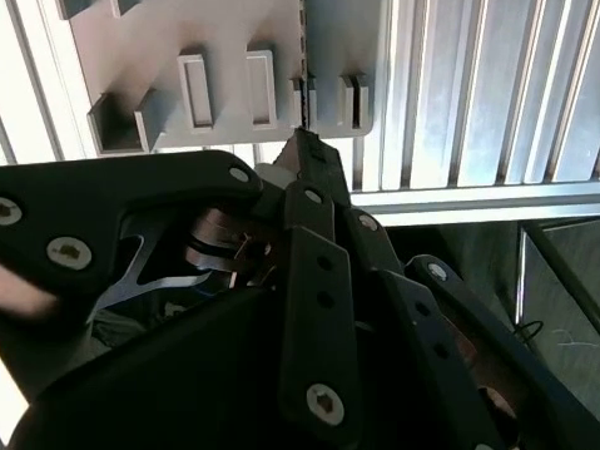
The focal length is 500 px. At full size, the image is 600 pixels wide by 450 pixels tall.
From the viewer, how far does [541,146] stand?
401 mm

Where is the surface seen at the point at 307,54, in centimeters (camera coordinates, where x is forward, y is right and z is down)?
(34.1, 0.5, -11.9)

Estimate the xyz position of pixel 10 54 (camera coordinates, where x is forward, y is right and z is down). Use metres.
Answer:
(0.335, -0.206, -0.121)

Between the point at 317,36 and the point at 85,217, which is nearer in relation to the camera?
the point at 85,217

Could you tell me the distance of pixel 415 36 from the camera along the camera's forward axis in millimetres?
345

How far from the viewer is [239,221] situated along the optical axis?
112 millimetres

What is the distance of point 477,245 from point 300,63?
1271 millimetres

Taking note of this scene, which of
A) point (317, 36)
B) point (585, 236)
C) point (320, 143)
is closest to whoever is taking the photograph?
point (320, 143)

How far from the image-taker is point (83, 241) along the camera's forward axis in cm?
7.8

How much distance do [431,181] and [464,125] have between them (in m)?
0.052

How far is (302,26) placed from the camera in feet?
1.054

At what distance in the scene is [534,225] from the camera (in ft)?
4.230

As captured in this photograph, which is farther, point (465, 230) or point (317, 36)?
point (465, 230)

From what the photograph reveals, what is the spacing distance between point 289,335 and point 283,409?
13mm

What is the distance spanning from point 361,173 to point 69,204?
0.341m

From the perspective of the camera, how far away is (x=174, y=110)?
0.361m

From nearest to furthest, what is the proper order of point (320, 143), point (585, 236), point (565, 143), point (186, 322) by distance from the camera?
point (186, 322)
point (320, 143)
point (565, 143)
point (585, 236)

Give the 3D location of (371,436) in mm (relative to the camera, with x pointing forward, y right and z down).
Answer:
(77, 11, 32)

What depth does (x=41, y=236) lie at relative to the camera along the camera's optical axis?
7.5 centimetres

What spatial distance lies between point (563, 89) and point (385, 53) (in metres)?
0.140

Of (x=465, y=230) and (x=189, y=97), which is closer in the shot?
(x=189, y=97)

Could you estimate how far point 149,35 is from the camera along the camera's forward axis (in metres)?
0.329

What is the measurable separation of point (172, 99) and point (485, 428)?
12.87 inches
